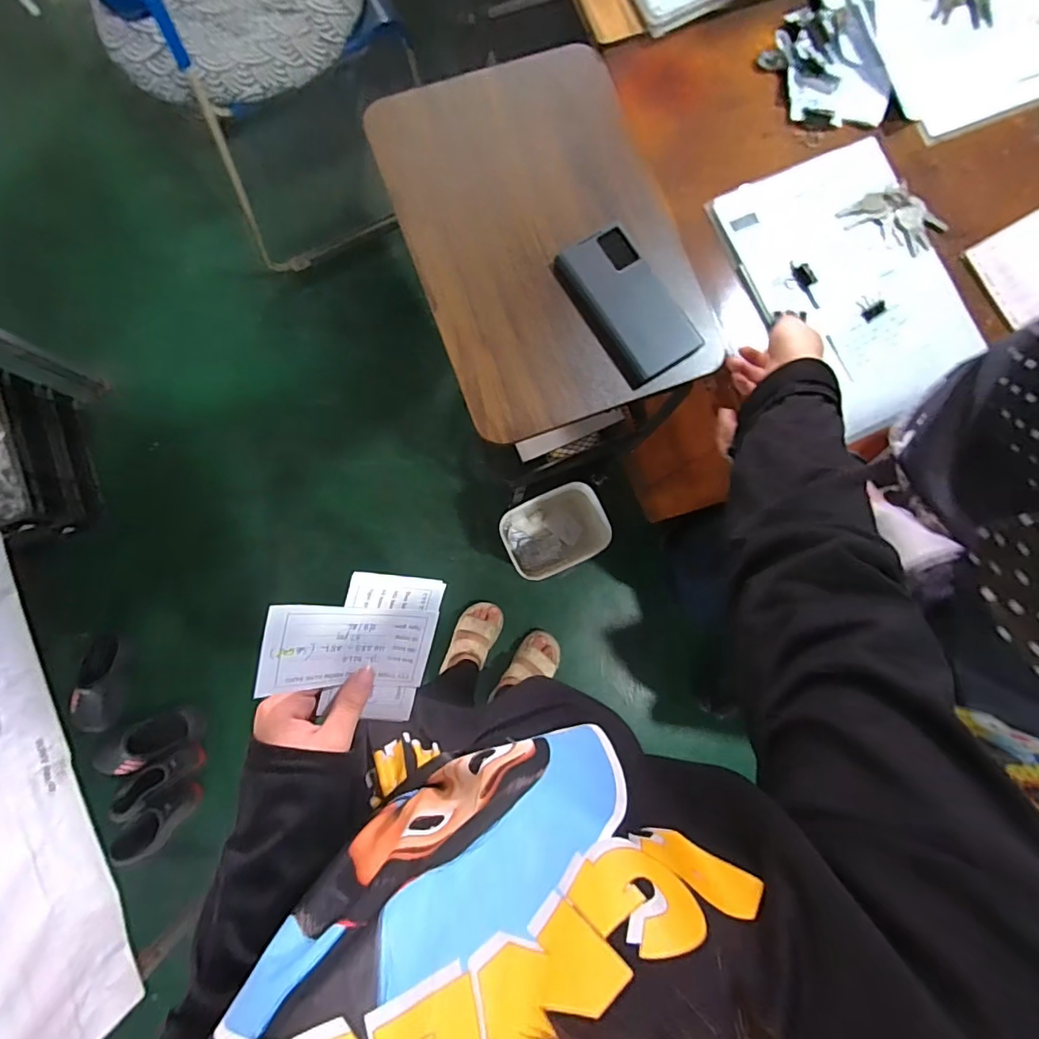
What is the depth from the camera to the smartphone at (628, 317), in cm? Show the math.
Edge pixels: (581, 241), (670, 369)
True size across the line of sight ≈ 16.8 cm
Size in the image = √((670 − 581)² + (369 − 241)²) = 156 px
Focal length ≈ 520 px
Distance from the camera = focal length × true size ÷ size in the image = 520 × 16.8 ÷ 156 = 56.0 cm
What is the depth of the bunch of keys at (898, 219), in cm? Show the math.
Edge pixels: (866, 193), (926, 250)
True size across the line of sight ≈ 9.3 cm
Size in the image = √((926 − 866)² + (250 − 193)²) = 83 px
Distance from the camera = focal length × true size ÷ size in the image = 520 × 9.3 ÷ 83 = 58.3 cm
